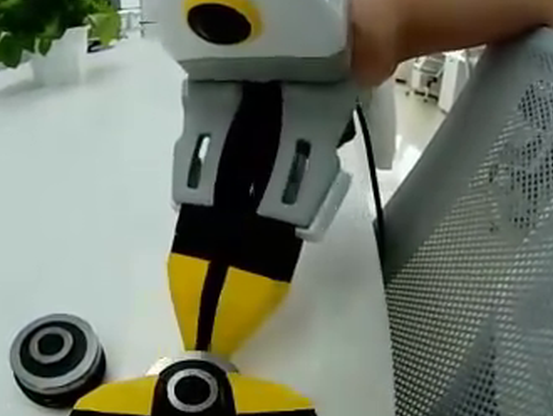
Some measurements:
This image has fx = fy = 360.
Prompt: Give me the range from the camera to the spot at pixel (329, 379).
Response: 0.148 meters.

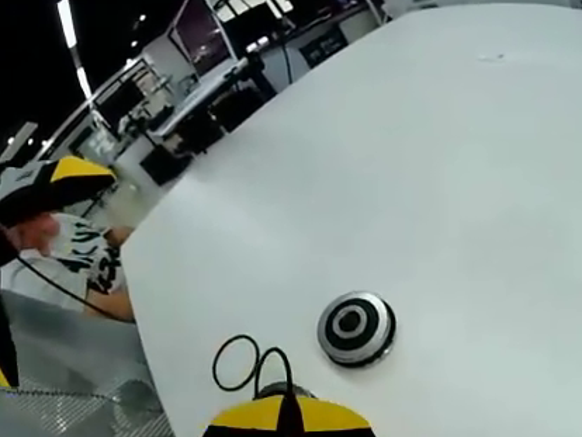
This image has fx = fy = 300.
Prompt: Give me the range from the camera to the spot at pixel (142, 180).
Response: 3.223 meters.

